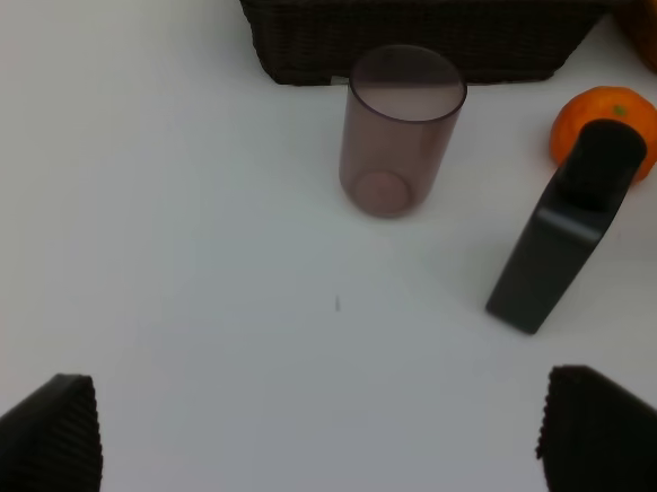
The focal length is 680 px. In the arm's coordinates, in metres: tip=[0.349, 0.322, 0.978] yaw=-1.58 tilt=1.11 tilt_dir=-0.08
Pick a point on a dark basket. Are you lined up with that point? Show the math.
Dark basket: at (431, 8)
Going straight down, the gripper lands: below the image
Offset right in the image ≈ 0.104 m
Offset up in the image ≈ 0.344 m
Image right, in the arm's axes = (cos(yaw), sin(yaw)) = (cos(-1.58), sin(-1.58)) = (-0.009, -1.000)
Image up, in the arm's axes = (-sin(yaw), cos(yaw)) = (1.000, -0.009)
Move = offset right * image right + offset up * image up = 0.104 * (-0.009, -1.000) + 0.344 * (1.000, -0.009) = (0.343, -0.107) m
Target = tip + move = (0.349, 0.322) + (0.343, -0.107) = (0.692, 0.215) m
Length of the move = sqrt(0.343^2 + (-0.107)^2) = 0.359 m
Lined up (within 0.02 m)? 0.359 >= 0.02, so no
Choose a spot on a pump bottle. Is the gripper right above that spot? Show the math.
Pump bottle: at (567, 238)
Going straight down, the gripper lands: below the image
Offset right in the image ≈ 0.148 m
Offset up in the image ≈ 0.155 m
Image right, in the arm's axes = (cos(yaw), sin(yaw)) = (cos(-1.58), sin(-1.58)) = (-0.009, -1.000)
Image up, in the arm's axes = (-sin(yaw), cos(yaw)) = (1.000, -0.009)
Move = offset right * image right + offset up * image up = 0.148 * (-0.009, -1.000) + 0.155 * (1.000, -0.009) = (0.154, -0.149) m
Target = tip + move = (0.349, 0.322) + (0.154, -0.149) = (0.503, 0.173) m
Length of the move = sqrt(0.154^2 + (-0.149)^2) = 0.214 m
Lined up (within 0.02 m)? 0.214 >= 0.02, so no
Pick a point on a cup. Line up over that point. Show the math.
Cup: at (400, 132)
Going straight down, the gripper lands: below the image
Offset right in the image ≈ 0.074 m
Offset up in the image ≈ 0.232 m
Image right, in the arm's axes = (cos(yaw), sin(yaw)) = (cos(-1.58), sin(-1.58)) = (-0.009, -1.000)
Image up, in the arm's axes = (-sin(yaw), cos(yaw)) = (1.000, -0.009)
Move = offset right * image right + offset up * image up = 0.074 * (-0.009, -1.000) + 0.232 * (1.000, -0.009) = (0.231, -0.076) m
Target = tip + move = (0.349, 0.322) + (0.231, -0.076) = (0.580, 0.246) m
Length of the move = sqrt(0.231^2 + (-0.076)^2) = 0.243 m
Lined up to begin with (within 0.02 m)? 0.243 >= 0.02, so no
